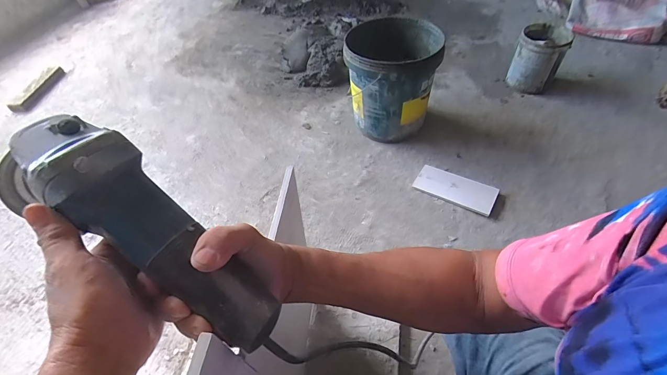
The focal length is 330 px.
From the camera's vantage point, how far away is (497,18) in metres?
1.52

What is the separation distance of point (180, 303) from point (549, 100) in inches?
54.20

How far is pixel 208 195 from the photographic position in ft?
3.54

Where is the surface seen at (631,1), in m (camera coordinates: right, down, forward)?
(1.287, -0.803, 1.413)

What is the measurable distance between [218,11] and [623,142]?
2042 mm

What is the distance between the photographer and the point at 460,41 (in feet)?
4.90

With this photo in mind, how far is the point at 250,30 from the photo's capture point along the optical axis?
5.583 feet

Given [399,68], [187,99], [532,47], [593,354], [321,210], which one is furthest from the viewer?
[187,99]

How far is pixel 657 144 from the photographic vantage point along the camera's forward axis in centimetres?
106.9

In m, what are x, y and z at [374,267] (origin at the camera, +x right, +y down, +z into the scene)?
(0.044, 0.086, 0.351)

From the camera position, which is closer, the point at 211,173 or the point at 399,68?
the point at 399,68

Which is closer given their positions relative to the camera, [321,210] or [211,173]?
[321,210]

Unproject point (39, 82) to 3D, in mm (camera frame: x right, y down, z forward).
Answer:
(-1310, -468, 1458)

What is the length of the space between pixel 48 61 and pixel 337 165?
5.325 ft

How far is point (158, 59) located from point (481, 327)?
1809mm

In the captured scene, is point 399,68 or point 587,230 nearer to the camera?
point 587,230

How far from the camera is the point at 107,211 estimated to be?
0.24 m

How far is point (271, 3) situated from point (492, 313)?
75.62 inches

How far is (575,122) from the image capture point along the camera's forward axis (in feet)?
3.75

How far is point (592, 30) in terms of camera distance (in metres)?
1.40

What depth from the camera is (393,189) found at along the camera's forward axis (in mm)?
1025

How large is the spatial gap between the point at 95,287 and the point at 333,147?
97.7 cm

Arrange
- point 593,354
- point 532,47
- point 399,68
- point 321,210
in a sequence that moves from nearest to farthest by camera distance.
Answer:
point 593,354 < point 399,68 < point 321,210 < point 532,47
